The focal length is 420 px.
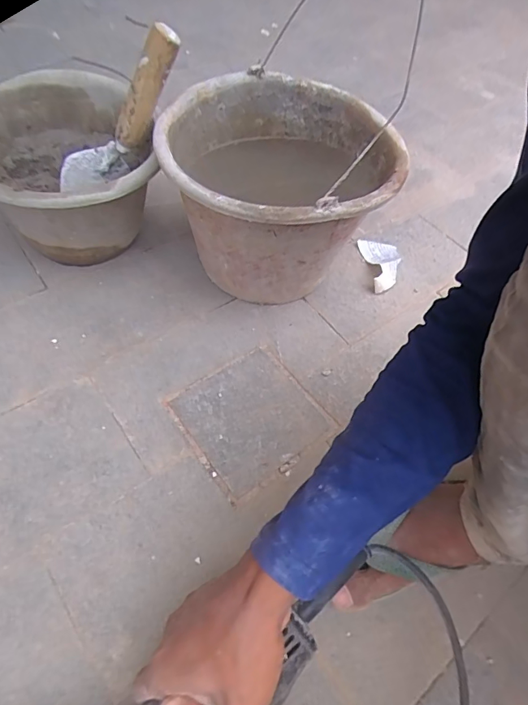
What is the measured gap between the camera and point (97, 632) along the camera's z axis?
14.31 inches

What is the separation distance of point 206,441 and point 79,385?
0.163 m

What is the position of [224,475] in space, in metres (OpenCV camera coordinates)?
(-0.043, 0.134, 0.457)

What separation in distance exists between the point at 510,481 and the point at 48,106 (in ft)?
2.210

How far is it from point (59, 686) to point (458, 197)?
0.891 metres

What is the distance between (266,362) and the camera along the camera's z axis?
1.786 feet

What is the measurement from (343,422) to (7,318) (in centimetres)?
44.4

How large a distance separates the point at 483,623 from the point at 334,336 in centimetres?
35.0

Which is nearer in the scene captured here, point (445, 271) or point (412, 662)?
point (412, 662)

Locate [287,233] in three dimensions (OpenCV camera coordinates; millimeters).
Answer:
(25, -128, 457)

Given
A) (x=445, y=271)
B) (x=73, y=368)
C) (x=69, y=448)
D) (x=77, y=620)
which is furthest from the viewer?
(x=445, y=271)

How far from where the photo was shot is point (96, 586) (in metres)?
0.383

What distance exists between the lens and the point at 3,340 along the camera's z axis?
20.18 inches

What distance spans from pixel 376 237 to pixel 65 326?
1.651 feet

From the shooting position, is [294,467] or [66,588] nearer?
[66,588]

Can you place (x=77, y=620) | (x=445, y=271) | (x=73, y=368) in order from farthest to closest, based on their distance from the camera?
(x=445, y=271), (x=73, y=368), (x=77, y=620)

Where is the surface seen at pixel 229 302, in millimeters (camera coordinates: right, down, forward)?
(-49, -71, 596)

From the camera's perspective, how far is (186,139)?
1.763ft

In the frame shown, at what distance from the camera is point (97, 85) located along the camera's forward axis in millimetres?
567

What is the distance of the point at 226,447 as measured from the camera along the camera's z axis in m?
0.474

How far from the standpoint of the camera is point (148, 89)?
0.462 meters

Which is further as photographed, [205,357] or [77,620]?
[205,357]

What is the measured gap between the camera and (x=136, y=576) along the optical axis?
1.283 feet
